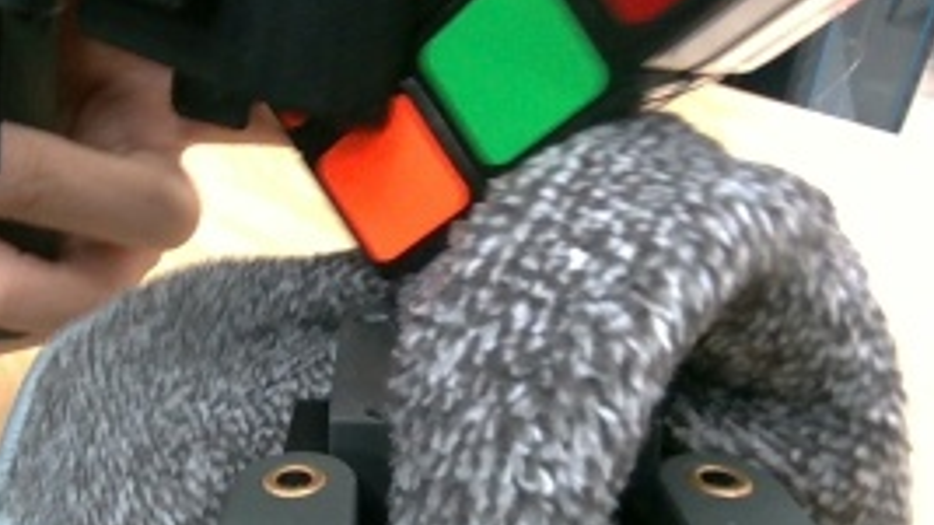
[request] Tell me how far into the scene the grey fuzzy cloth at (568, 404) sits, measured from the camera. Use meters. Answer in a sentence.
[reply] The distance between the lens and the grey fuzzy cloth at (568, 404) is 0.061m.
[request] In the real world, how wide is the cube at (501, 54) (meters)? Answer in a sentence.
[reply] The physical width of the cube at (501, 54) comes out to 0.016m.
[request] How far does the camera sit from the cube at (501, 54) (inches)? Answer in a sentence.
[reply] Along the camera's viewing axis, the cube at (501, 54) is 2.9in out.
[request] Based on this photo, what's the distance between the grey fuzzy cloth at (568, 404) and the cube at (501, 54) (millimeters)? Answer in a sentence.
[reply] The distance from the grey fuzzy cloth at (568, 404) to the cube at (501, 54) is 35mm.
